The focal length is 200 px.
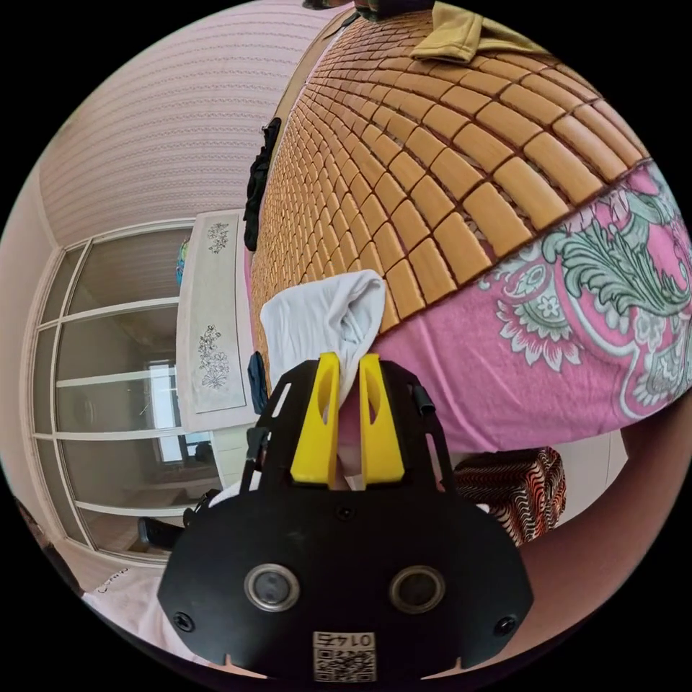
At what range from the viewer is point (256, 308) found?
0.90 m

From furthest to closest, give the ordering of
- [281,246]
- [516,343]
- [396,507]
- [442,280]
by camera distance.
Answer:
1. [281,246]
2. [442,280]
3. [516,343]
4. [396,507]

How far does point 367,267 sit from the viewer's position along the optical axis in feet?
0.49

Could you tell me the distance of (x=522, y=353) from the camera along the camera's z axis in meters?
0.07

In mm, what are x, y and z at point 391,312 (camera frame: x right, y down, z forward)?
(29, -27, 131)

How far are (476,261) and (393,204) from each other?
3.08 inches

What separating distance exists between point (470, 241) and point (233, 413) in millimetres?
1238

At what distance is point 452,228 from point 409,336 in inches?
2.72

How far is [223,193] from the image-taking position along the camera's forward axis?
1.26 meters

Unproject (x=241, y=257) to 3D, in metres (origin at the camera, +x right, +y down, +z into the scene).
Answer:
(-0.787, -0.698, 1.268)

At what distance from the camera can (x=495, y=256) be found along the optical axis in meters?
0.07

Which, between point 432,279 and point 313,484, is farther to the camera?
point 432,279

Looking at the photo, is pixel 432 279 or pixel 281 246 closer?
pixel 432 279

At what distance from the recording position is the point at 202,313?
3.520 ft

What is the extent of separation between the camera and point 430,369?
0.11m

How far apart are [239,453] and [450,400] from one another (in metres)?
1.37

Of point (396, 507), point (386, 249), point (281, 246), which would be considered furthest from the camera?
point (281, 246)

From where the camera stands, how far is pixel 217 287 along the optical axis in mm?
1148

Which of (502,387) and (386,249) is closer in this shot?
(502,387)

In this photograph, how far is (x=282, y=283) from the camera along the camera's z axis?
399mm

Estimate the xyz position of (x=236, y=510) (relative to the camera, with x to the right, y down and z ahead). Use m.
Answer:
(-0.031, 0.044, 0.041)

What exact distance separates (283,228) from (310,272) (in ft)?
0.73

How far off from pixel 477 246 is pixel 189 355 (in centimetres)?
136.9
